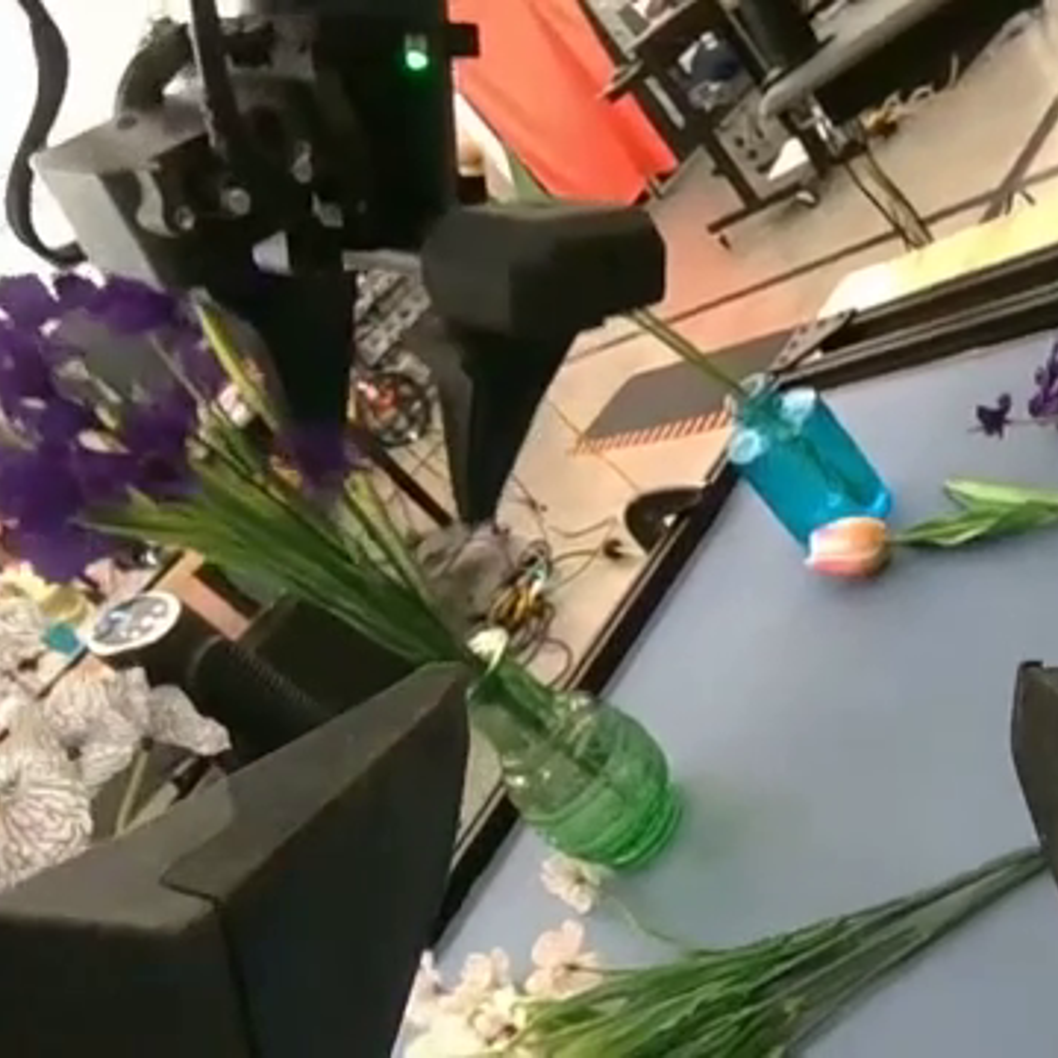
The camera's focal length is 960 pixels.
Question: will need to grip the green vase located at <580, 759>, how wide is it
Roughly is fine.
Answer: 7 cm.

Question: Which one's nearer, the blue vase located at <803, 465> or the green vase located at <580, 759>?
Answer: The green vase.

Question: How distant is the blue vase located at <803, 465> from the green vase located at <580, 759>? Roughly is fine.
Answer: 21 cm.

